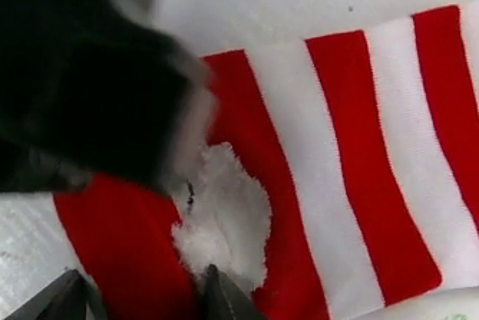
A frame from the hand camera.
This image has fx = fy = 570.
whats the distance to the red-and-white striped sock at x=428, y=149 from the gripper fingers 89 mm
